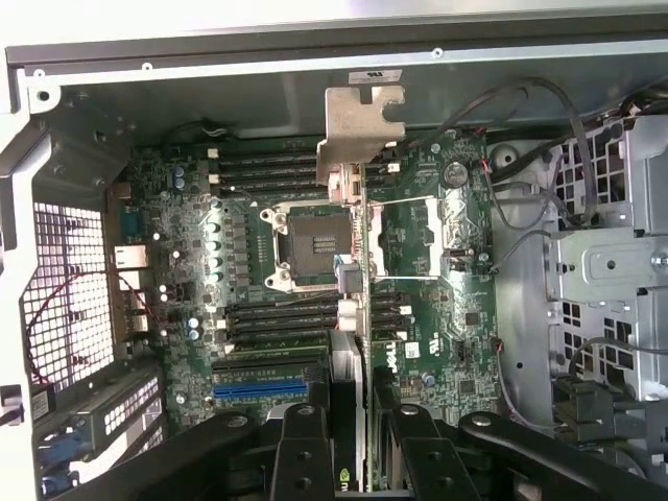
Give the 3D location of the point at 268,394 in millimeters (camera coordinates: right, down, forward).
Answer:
(-53, 115, 342)

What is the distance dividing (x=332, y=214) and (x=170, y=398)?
206 millimetres

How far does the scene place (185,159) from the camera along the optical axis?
0.34 meters

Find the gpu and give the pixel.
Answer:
[359, 354]

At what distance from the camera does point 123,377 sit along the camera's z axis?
11.79 inches

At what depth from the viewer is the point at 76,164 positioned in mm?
239

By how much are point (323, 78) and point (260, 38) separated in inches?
1.86

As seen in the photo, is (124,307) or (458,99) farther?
(124,307)

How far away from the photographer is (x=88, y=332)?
0.895 feet

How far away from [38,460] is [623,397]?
1.177 feet

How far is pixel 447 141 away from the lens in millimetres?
347

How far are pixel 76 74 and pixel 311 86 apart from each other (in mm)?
119

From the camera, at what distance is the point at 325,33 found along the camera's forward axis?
0.19m

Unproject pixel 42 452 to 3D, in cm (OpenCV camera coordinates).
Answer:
(-15.4, 10.4, 21.5)

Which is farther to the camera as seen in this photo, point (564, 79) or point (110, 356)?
point (110, 356)

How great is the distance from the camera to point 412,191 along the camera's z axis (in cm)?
34.6

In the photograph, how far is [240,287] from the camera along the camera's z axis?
0.34m

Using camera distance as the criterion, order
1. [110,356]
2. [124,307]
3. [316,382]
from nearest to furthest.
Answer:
[316,382], [110,356], [124,307]
